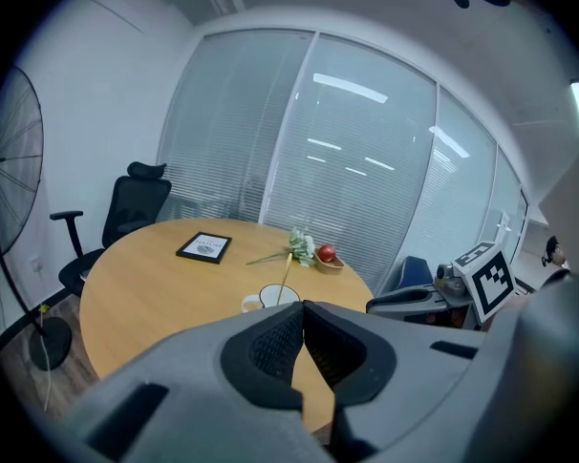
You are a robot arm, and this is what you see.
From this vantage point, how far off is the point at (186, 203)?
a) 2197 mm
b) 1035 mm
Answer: b
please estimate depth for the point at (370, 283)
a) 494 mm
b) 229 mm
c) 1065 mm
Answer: c
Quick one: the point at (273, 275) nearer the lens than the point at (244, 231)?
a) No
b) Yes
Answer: b
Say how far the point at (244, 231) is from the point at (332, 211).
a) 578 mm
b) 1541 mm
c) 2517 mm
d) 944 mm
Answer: a
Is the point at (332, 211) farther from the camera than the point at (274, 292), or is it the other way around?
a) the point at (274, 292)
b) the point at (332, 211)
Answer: b
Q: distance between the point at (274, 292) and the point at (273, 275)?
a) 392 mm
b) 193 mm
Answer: b
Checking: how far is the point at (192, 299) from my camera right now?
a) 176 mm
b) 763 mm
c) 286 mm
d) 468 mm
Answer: c
